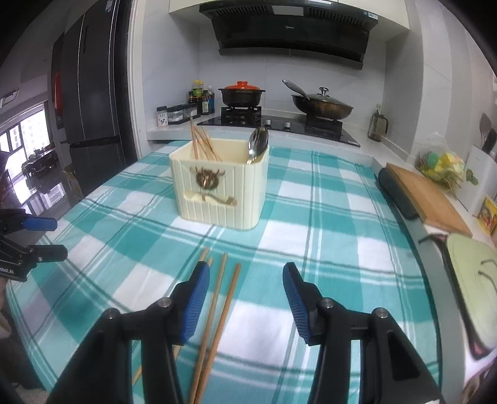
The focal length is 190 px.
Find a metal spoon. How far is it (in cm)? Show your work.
Location: (258, 144)
Edges: (247, 144), (267, 145)
Apparent size = √((267 - 247)² + (145 - 144)²) = 20 px
Physical size ≈ 3.7 cm
Depth = focal length · physical size / apparent size = 190 · 3.7 / 20 = 35.1 cm
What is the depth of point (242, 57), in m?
0.906
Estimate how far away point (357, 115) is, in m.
0.927
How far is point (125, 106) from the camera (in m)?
0.648
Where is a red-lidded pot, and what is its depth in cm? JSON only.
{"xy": [241, 93], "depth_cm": 78.6}
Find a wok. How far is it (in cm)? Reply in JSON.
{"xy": [321, 106], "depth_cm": 67.6}
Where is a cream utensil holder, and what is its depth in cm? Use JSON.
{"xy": [220, 183], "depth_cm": 28.4}
